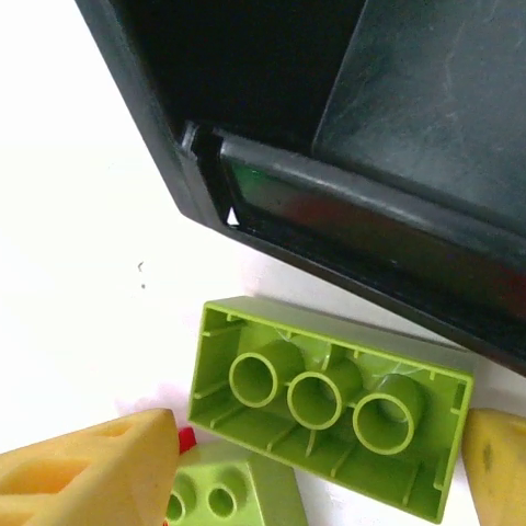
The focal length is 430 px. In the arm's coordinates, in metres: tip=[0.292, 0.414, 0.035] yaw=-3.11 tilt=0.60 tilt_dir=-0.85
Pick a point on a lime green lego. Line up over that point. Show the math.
Lime green lego: pixel (359, 406)
Spot straight below the gripper: (325, 426)
Error right in the picture: about 0.008 m
Error up in the picture: about 0.006 m
Picture right, in the arm's axes = (cos(yaw), sin(yaw)) = (cos(-3.11), sin(-3.11)) = (-1.000, -0.032)
Picture up, in the arm's axes = (-sin(yaw), cos(yaw)) = (0.032, -1.000)
Move = error right * picture right + error up * picture up = 0.008 * (-1.000, -0.032) + 0.006 * (0.032, -1.000) = (-0.008, -0.006) m
New position = tip + move = (0.292, 0.414) + (-0.008, -0.006) = (0.284, 0.408) m
Distance to move = sqrt((-0.008)^2 + (-0.006)^2) = 0.010 m
Lined up before moving (within 0.02 m)? 0.010 < 0.02, so yes
